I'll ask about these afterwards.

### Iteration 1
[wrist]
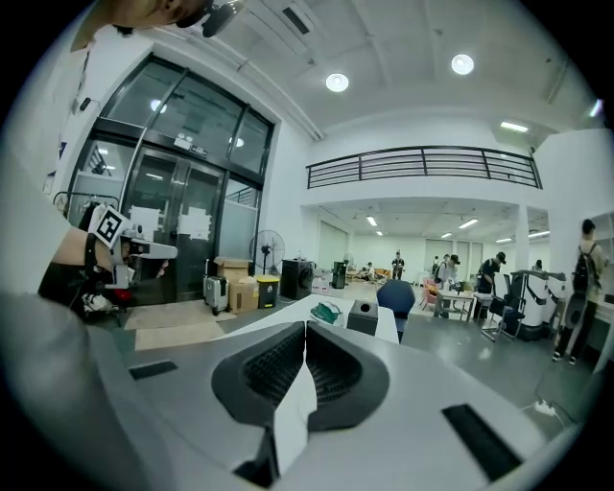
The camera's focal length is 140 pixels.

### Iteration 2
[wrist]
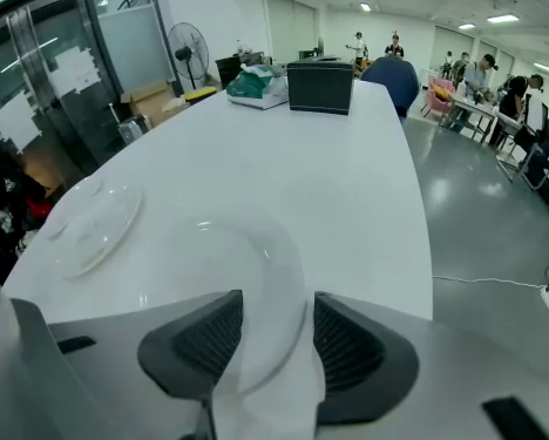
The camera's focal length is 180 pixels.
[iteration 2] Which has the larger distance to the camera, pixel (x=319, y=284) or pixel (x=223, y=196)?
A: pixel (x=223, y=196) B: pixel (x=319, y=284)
A

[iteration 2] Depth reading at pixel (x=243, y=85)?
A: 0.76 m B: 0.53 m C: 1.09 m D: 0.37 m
D

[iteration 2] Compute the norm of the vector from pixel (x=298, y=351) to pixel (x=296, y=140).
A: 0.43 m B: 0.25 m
B

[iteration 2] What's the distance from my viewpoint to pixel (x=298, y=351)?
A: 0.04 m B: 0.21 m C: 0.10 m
C

